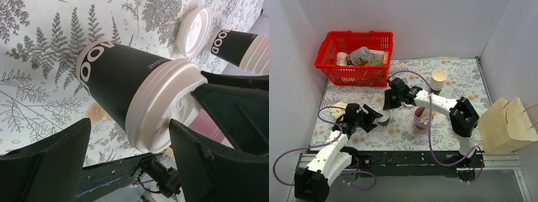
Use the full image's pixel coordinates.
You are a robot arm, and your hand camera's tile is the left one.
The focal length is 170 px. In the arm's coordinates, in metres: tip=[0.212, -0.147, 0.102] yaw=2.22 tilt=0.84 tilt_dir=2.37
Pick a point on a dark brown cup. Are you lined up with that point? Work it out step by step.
Dark brown cup: at (117, 76)
Where the gripper would land, going straight down: (129, 122)
Gap right in the picture ~ 0.007 m, after correcting for the viewing angle (in raw pixels, the point is left of the landing spot)
Gap up in the picture ~ 0.037 m
Picture right, in the arm's axes = (cos(yaw), sin(yaw)) = (cos(2.22), sin(2.22)) = (-0.605, 0.797)
Picture up, in the arm's axes = (-sin(yaw), cos(yaw)) = (-0.797, -0.605)
Move = gap right * picture right + gap up * picture up = 0.007 * (-0.605, 0.797) + 0.037 * (-0.797, -0.605) = (-0.034, -0.017) m
Goal = tip + move = (0.212, -0.147) + (-0.034, -0.017) = (0.178, -0.164) m
Length of the move = sqrt((-0.034)**2 + (-0.017)**2) = 0.038 m
Lined up (within 0.02 m)? 0.038 >= 0.02, so no
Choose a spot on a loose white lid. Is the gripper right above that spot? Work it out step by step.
Loose white lid: at (195, 31)
Where the gripper would land, going straight down: (129, 122)
Gap right in the picture ~ 0.261 m
Gap up in the picture ~ -0.007 m, after correcting for the viewing angle (in raw pixels, the point is above the landing spot)
Picture right, in the arm's axes = (cos(yaw), sin(yaw)) = (cos(2.22), sin(2.22)) = (-0.605, 0.797)
Picture up, in the arm's axes = (-sin(yaw), cos(yaw)) = (-0.797, -0.605)
Move = gap right * picture right + gap up * picture up = 0.261 * (-0.605, 0.797) + (-0.007) * (-0.797, -0.605) = (-0.152, 0.212) m
Goal = tip + move = (0.212, -0.147) + (-0.152, 0.212) = (0.060, 0.065) m
Length of the move = sqrt((-0.152)**2 + 0.212**2) = 0.261 m
Lined up (within 0.02 m)? 0.261 >= 0.02, so no
